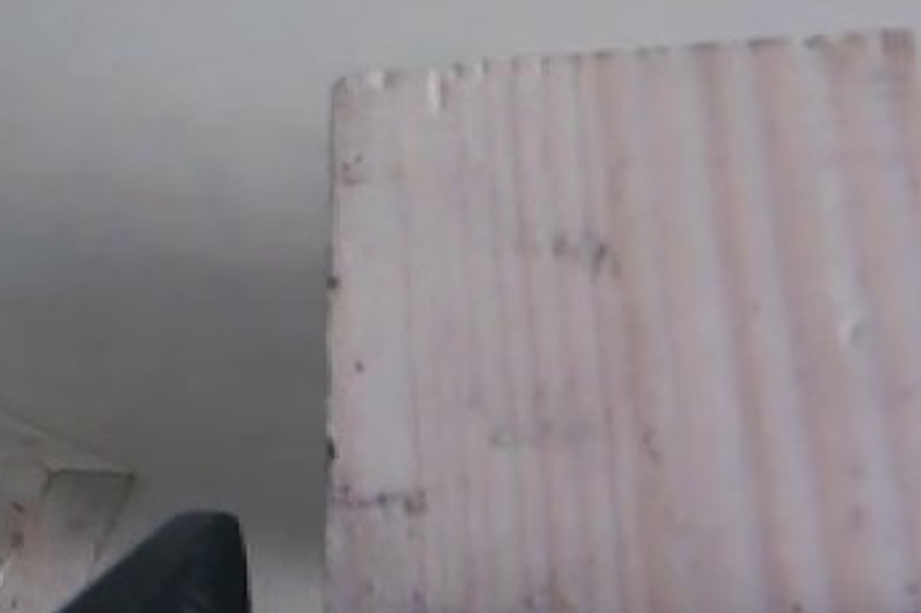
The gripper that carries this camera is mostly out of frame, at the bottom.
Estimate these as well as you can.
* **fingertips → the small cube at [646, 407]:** 2.8 cm
